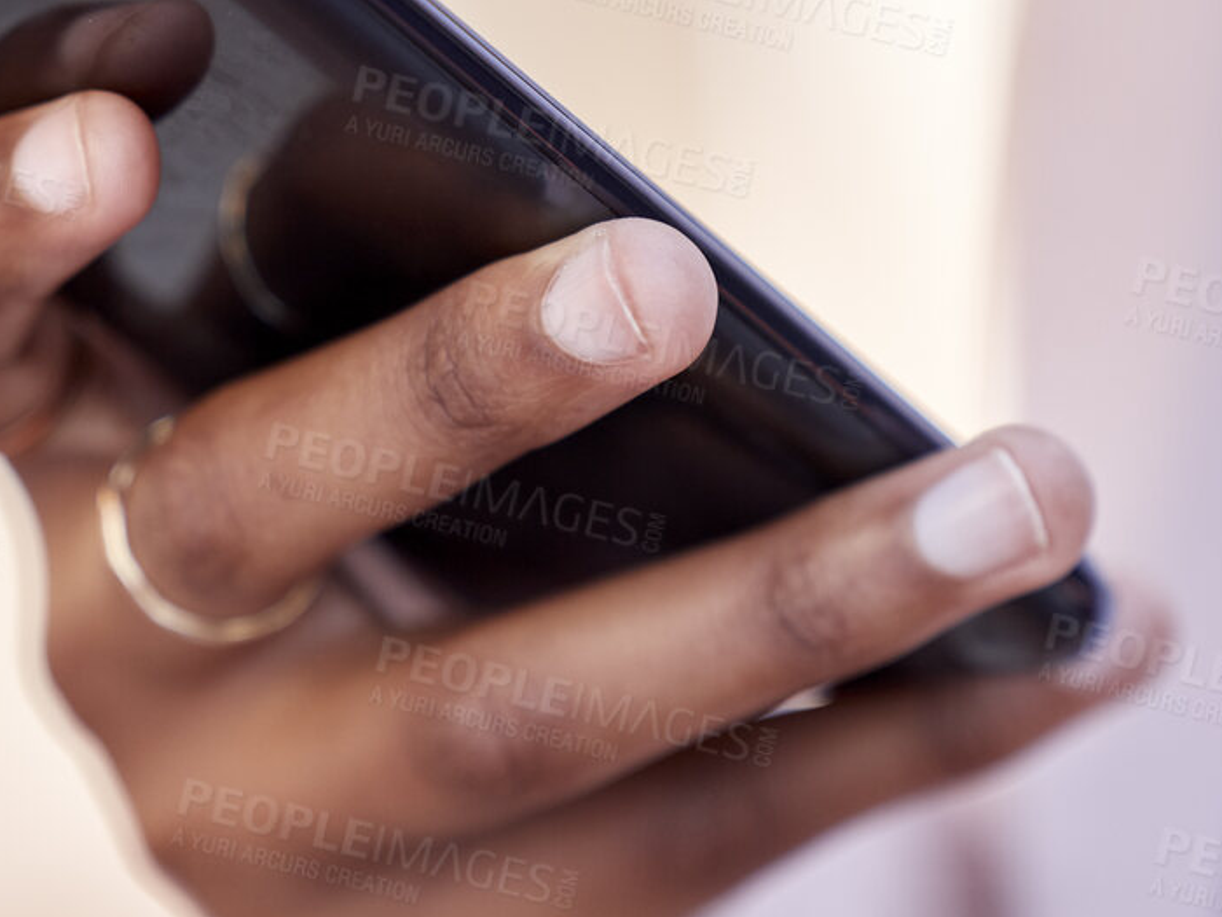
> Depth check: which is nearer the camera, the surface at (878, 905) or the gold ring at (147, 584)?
gold ring at (147, 584)
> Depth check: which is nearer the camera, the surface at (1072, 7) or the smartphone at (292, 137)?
smartphone at (292, 137)
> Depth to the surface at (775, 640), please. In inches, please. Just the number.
5.8
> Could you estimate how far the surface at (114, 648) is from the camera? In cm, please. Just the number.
18.6
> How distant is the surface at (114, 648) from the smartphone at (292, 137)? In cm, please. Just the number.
6.8
